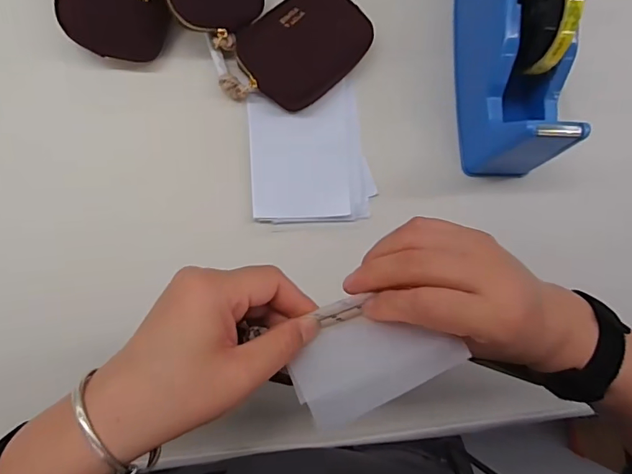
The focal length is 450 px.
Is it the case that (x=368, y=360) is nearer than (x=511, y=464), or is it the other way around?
(x=368, y=360)

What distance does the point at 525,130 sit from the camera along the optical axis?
36.0cm

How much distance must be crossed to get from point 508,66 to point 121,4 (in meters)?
0.327

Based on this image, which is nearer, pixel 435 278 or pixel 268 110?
pixel 435 278

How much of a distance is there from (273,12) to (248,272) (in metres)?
0.275

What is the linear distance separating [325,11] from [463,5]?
0.142 meters

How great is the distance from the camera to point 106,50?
392 millimetres

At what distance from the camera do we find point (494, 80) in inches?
15.79

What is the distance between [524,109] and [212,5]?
0.294 metres

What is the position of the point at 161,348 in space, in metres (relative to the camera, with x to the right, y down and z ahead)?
(-0.070, 0.050, 0.201)

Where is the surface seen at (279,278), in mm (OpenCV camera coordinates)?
(-20, 22, 242)

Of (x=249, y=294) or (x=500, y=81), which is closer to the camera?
(x=249, y=294)

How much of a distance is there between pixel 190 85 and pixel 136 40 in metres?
0.055

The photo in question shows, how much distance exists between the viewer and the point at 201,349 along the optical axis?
0.669ft

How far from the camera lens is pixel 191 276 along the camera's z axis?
21.9 cm

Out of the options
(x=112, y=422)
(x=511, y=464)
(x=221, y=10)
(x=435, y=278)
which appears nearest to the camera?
(x=112, y=422)

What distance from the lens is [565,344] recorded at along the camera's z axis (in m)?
0.264

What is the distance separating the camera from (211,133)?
44.0cm

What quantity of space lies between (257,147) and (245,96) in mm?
45

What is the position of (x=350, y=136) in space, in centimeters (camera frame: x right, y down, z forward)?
(3.2, -9.2, 42.4)

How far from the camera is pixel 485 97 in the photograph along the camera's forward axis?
0.407 metres

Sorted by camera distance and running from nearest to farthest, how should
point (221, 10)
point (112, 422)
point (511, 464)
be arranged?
point (112, 422), point (221, 10), point (511, 464)

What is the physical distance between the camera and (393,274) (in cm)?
23.7
